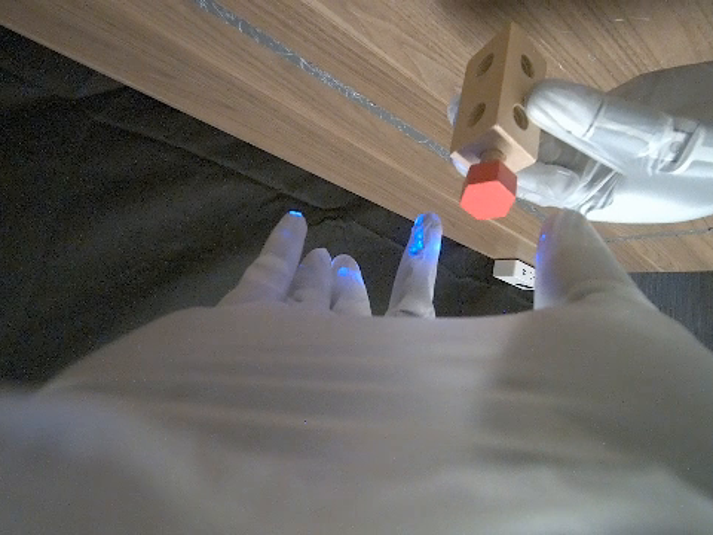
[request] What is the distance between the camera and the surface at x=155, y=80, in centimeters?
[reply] It's roughly 49.3 centimeters from the lens.
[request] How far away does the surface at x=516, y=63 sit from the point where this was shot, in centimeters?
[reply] Roughly 15.6 centimeters from the viewpoint.
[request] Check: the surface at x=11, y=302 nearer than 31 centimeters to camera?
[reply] no
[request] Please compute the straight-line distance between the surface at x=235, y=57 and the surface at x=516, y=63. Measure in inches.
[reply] Estimated: 13.9 inches.
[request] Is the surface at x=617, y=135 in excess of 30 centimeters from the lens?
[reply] no
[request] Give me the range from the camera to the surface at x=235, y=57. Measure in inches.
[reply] I'd estimate 15.9 inches.
